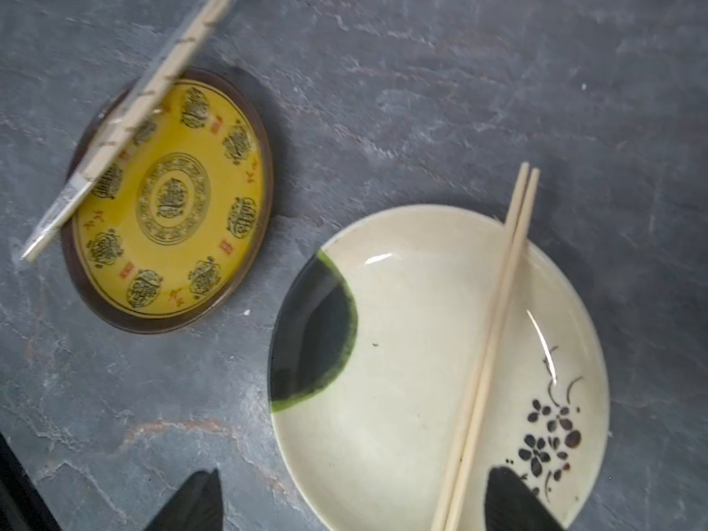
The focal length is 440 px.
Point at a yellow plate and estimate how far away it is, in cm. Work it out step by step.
Pixel: (165, 229)
Edges: (102, 317), (258, 117)
Span in the image = √((258 − 102)² + (317 − 117)²) = 254 px
True span ≈ 14.4 cm
Distance = focal length × true span ÷ span in the image = 440 × 14.4 ÷ 254 = 24.9 cm
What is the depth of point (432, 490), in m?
0.20
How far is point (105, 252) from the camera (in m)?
0.28
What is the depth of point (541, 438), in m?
0.19
